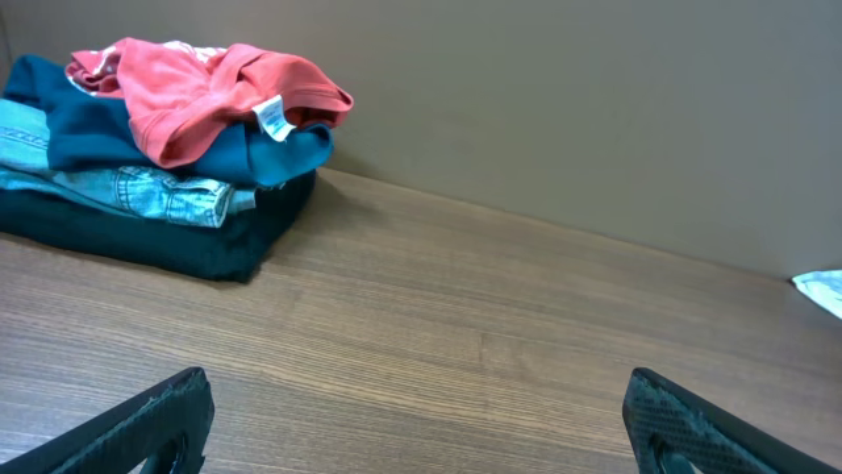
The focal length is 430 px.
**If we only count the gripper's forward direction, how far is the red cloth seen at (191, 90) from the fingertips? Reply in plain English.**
Looks like 32.2 cm.

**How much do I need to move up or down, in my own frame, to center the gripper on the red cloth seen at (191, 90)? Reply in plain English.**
Go 2.5 cm up.

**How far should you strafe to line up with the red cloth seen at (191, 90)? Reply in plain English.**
Around 20.3 cm to the left.

